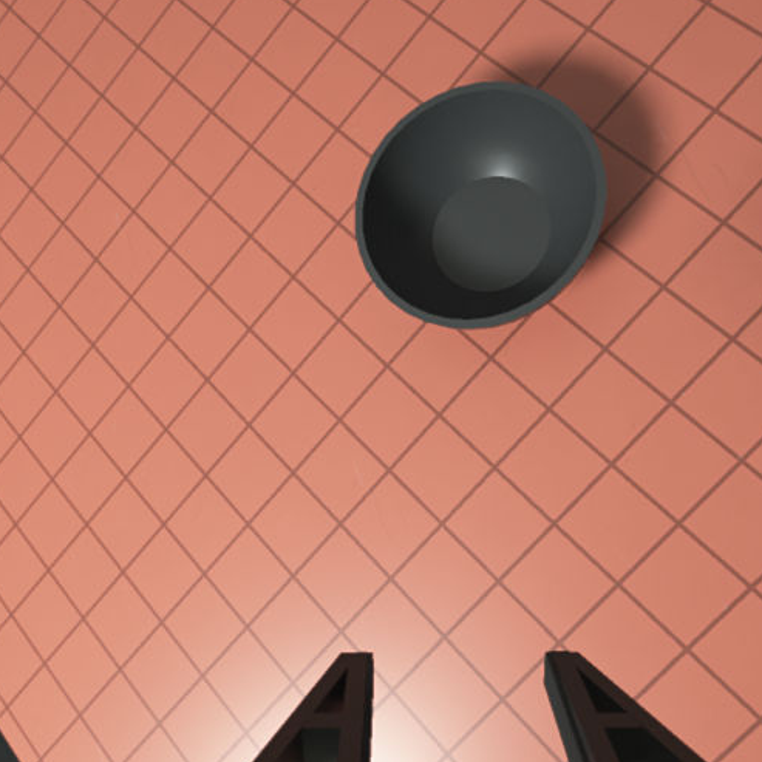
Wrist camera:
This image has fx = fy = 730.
Camera frame vertical offset sign from the gripper's centerline for the bowl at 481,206: up
Camera frame vertical offset sign from the gripper's centerline for pixel 629,31: up
Camera frame vertical offset sign from the gripper's centerline for pixel 696,274: up
Camera frame vertical offset sign from the gripper's centerline for pixel 750,104: up
